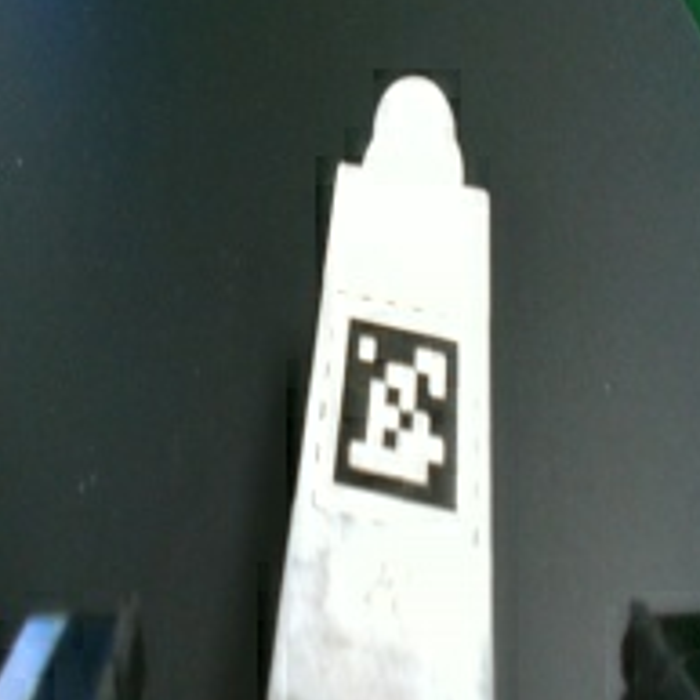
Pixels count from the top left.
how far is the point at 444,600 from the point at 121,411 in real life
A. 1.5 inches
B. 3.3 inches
B. 3.3 inches
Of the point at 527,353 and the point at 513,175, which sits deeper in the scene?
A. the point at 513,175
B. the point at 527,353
A. the point at 513,175
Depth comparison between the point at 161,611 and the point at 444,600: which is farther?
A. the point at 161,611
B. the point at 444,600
A. the point at 161,611
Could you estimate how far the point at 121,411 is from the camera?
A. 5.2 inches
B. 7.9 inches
A. 5.2 inches
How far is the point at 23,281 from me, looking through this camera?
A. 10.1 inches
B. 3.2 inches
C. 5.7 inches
C. 5.7 inches
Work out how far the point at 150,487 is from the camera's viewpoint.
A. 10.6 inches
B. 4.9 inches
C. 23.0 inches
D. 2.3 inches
B. 4.9 inches
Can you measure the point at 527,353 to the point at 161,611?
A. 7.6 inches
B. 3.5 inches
B. 3.5 inches
